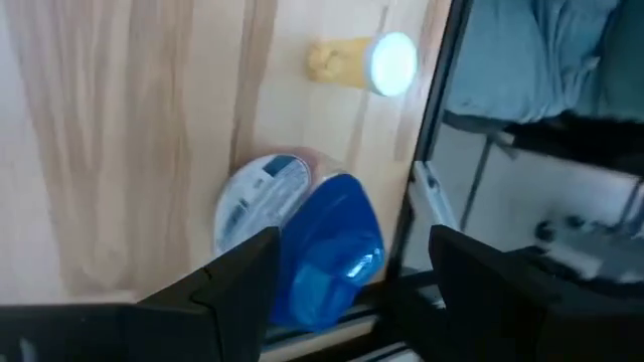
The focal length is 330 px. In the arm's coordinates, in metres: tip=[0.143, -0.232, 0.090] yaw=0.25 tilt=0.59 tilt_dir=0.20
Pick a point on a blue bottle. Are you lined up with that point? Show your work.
Blue bottle: pixel (332, 260)
Spot straight below the gripper: (341, 231)
Error right in the picture ~ -0.006 m
Error up in the picture ~ -0.009 m
Picture right, in the arm's axes = (cos(yaw), sin(yaw)) = (cos(0.25), sin(0.25)) = (0.969, 0.247)
Picture up, in the arm's axes = (-sin(yaw), cos(yaw)) = (-0.247, 0.969)
Move = error right * picture right + error up * picture up = -0.006 * (0.969, 0.247) + (-0.009) * (-0.247, 0.969) = (-0.004, -0.010) m
Target = tip + move = (0.143, -0.232) + (-0.004, -0.010) = (0.139, -0.242) m
Distance to move = sqrt((-0.004)**2 + (-0.010)**2) = 0.011 m
Lined up (within 0.02 m)? 0.011 < 0.02, so yes
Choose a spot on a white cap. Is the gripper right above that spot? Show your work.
White cap: pixel (389, 56)
Spot straight below the gripper: (341, 231)
Error right in the picture ~ 0.042 m
Error up in the picture ~ 0.057 m
Picture right, in the arm's axes = (cos(yaw), sin(yaw)) = (cos(0.25), sin(0.25)) = (0.969, 0.247)
Picture up, in the arm's axes = (-sin(yaw), cos(yaw)) = (-0.247, 0.969)
Move = error right * picture right + error up * picture up = 0.042 * (0.969, 0.247) + 0.057 * (-0.247, 0.969) = (0.027, 0.066) m
Target = tip + move = (0.143, -0.232) + (0.027, 0.066) = (0.170, -0.166) m
Distance to move = sqrt(0.027**2 + 0.066**2) = 0.071 m
Lined up (within 0.02 m)? 0.071 >= 0.02, so no
